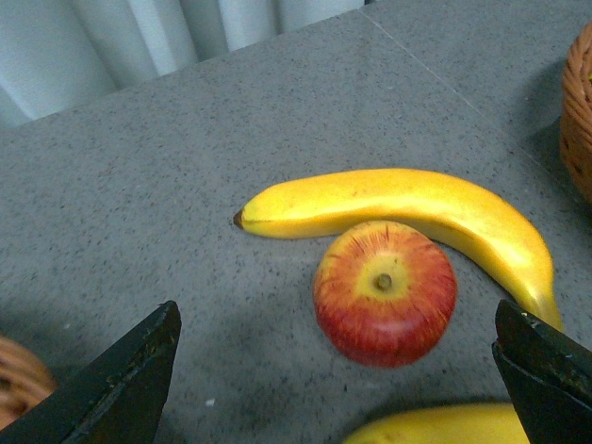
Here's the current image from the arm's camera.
Operator: Can you tell how far point column 586, row 176 is from the camera? No need to be exact.
Robot: 0.24 m.
Operator: Could you estimate how far the small curved banana at pixel column 410, row 207 is from the camera? No need to be exact.
Robot: 0.22 m.
Operator: Depth difference? point column 147, row 120 vs. point column 262, row 360. No need to be exact.
Robot: 0.11 m.
Operator: The red apple at pixel column 386, row 290 and point column 48, row 278: which of them is farther from the lens?
Robot: Point column 48, row 278.
Operator: In terms of depth, which comes first from the camera: point column 362, row 325 or point column 490, row 125?
Robot: Point column 362, row 325.
